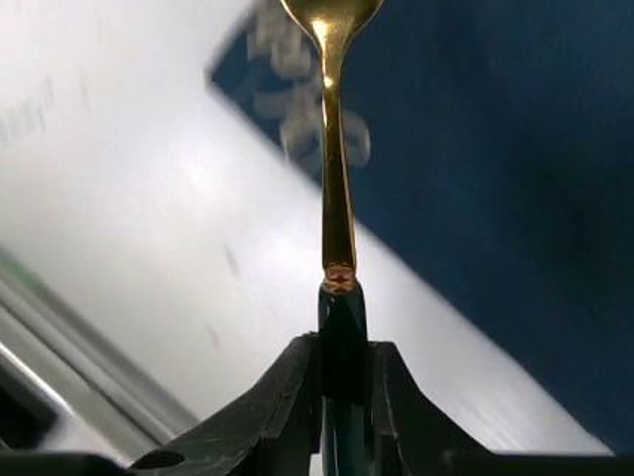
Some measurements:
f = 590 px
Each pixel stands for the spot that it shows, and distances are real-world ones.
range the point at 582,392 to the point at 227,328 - 165 mm
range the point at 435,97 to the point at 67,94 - 173 mm
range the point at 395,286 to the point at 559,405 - 88 mm
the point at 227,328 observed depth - 286 mm
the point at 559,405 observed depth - 239 mm
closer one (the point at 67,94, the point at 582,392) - The point at 582,392
